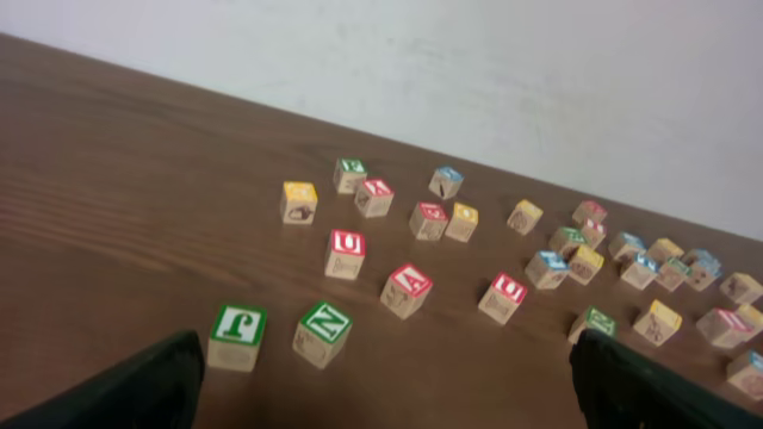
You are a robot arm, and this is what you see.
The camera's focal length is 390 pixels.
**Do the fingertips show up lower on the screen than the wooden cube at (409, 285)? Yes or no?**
yes

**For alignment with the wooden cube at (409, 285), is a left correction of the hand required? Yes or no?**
no

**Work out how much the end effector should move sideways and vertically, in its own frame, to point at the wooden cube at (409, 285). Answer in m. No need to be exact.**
right by 0.02 metres; down by 0.12 metres

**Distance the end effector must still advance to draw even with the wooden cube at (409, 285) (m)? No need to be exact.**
~0.20 metres

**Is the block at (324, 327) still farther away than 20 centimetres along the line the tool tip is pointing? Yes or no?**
no

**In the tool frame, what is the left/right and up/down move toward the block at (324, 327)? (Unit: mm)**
left by 41 millimetres; down by 115 millimetres

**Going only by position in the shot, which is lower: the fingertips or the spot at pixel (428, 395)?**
the spot at pixel (428, 395)

